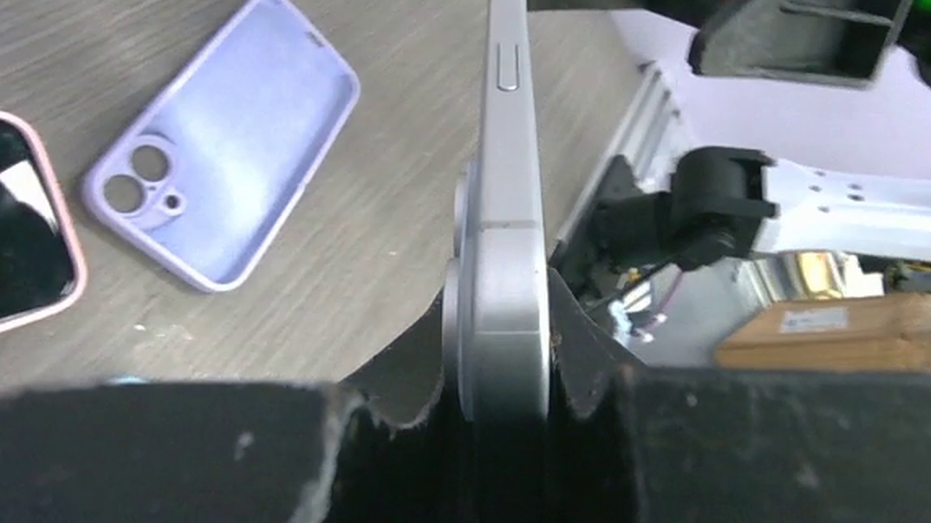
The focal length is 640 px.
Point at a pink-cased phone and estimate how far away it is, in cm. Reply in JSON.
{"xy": [44, 172], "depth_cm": 22.8}
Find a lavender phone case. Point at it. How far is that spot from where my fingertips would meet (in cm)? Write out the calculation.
Where the fingertips would meet: pixel (507, 271), depth ≈ 14.9 cm
Lavender phone case: pixel (247, 121), depth ≈ 31.5 cm
Ahead = object depth - fingertip depth = 31.5 - 14.9 = 16.6 cm
Right of the fingertips ≈ -13.2 cm
Down from the fingertips ≈ -5.4 cm
Distance = √(ahead² + right² + down²) = √(16.6² + (-13.2)² + (-5.4)²) = 21.9 cm
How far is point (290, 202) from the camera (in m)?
0.318
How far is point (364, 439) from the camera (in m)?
0.034
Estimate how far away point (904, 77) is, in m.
0.698
